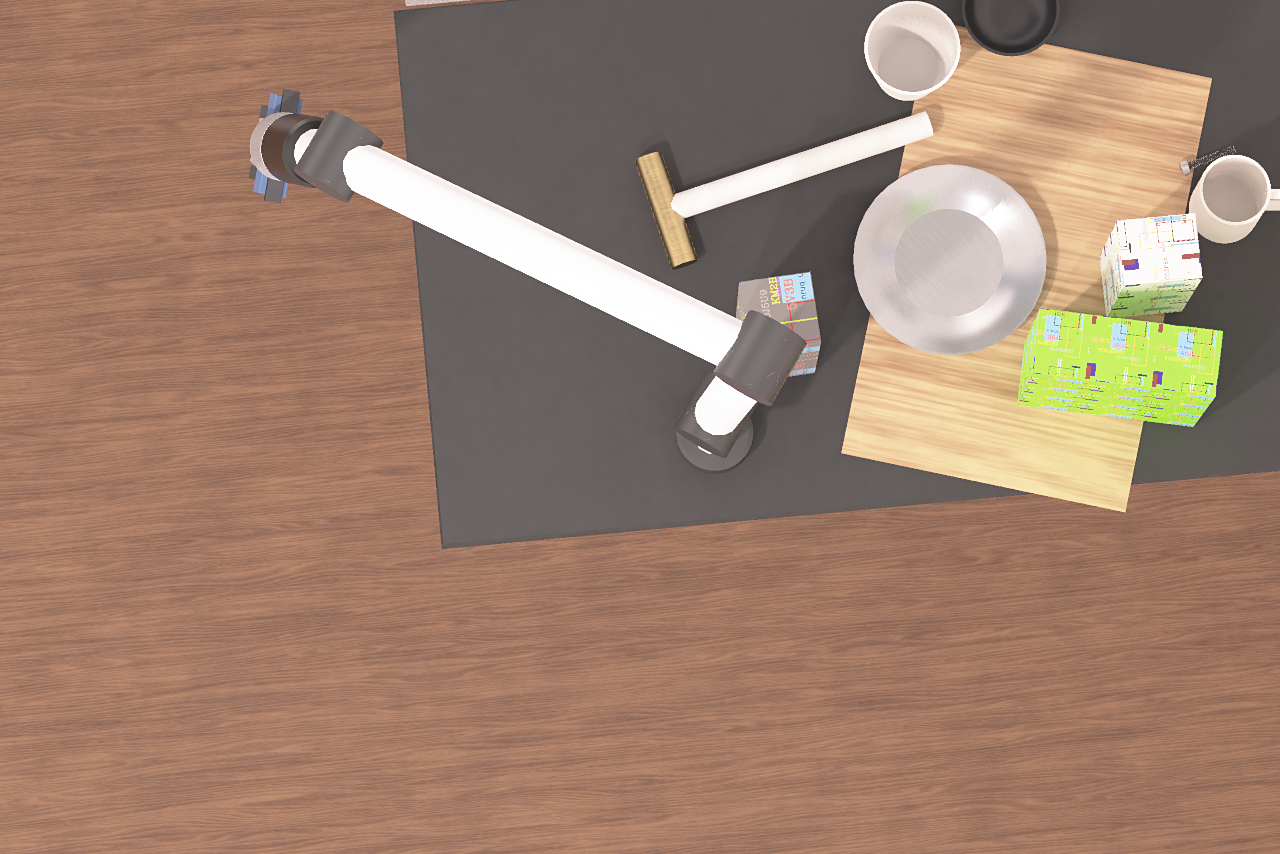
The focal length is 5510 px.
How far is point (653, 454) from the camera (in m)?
5.227
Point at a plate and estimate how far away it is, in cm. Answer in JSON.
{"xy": [949, 259], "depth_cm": 524.6}
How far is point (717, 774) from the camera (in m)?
6.103
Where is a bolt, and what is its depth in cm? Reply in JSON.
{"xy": [1204, 160], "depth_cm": 525.1}
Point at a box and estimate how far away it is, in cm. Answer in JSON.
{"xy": [1150, 265], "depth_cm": 504.6}
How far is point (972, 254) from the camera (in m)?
5.246
